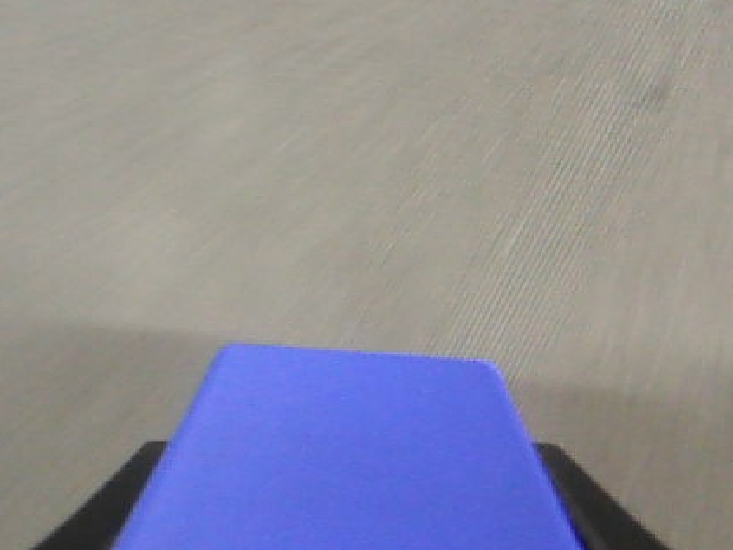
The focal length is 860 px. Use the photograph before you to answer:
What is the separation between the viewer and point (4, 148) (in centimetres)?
24.6

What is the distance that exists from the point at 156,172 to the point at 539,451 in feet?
0.545

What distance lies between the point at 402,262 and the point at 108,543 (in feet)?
0.542

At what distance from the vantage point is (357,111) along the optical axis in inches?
9.49

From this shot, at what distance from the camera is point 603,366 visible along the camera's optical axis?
24.4 centimetres

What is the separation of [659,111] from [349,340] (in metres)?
0.106

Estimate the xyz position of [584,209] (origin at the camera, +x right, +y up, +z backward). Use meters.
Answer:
(0.061, 0.018, -0.240)

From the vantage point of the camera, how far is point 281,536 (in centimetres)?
8.4

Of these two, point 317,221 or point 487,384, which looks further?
point 317,221

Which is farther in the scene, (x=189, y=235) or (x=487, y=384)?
(x=189, y=235)

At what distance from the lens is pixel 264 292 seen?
0.246 m

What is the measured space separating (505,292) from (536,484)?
0.492 ft

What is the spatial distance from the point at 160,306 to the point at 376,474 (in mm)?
163

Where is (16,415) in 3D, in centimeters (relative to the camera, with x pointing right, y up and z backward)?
(-10.3, -4.2, -25.2)

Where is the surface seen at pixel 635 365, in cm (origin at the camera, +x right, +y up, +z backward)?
(7.6, -2.5, -24.3)

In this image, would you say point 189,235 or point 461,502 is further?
point 189,235

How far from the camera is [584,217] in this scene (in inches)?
9.47

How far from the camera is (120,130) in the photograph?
0.244 m

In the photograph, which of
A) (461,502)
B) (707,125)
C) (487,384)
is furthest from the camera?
(707,125)

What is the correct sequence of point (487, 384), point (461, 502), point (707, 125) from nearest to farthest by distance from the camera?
point (461, 502), point (487, 384), point (707, 125)

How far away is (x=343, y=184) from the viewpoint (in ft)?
0.797

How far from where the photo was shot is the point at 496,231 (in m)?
0.242

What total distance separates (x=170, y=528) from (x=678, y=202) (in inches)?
7.61
